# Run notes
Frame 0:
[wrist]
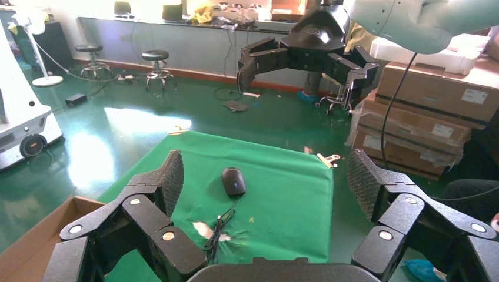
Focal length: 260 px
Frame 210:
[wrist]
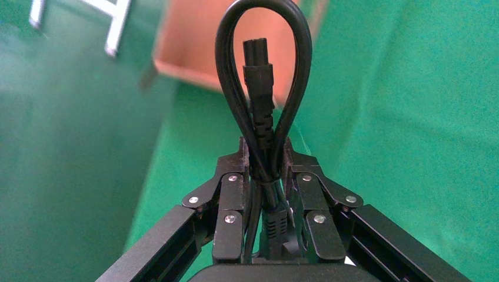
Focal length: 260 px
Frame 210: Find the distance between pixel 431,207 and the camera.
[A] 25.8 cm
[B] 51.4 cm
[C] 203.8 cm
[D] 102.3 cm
A
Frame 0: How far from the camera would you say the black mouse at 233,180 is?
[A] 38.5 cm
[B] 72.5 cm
B
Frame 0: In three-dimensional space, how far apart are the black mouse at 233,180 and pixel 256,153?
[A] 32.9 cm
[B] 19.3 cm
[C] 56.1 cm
B
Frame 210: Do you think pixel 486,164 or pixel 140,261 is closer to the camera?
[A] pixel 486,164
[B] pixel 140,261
B
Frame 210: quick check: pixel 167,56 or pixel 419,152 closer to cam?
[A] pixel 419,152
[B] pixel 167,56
A
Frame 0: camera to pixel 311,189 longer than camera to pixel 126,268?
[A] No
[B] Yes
B
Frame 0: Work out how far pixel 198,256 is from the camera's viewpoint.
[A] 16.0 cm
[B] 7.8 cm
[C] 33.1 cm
B
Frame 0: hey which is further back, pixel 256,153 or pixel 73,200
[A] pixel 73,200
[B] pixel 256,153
B
